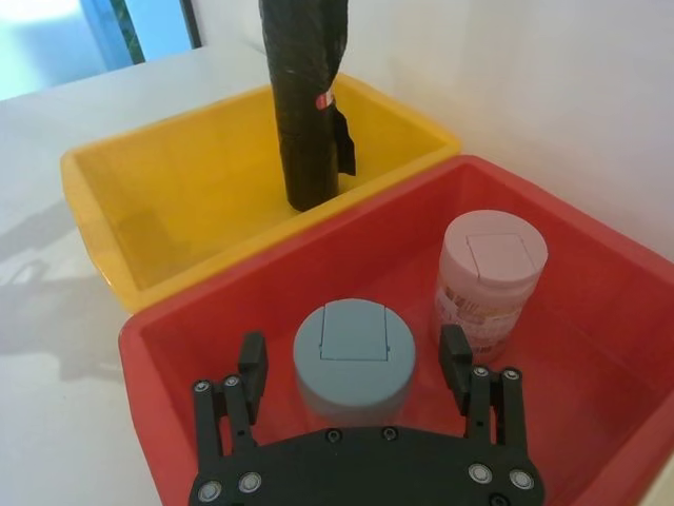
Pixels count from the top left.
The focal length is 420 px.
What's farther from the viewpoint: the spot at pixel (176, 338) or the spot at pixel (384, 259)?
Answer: The spot at pixel (384, 259).
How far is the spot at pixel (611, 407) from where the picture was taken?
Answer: 21.7 cm.
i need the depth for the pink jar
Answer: 18.5 cm.
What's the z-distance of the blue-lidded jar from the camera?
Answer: 16.0 cm.
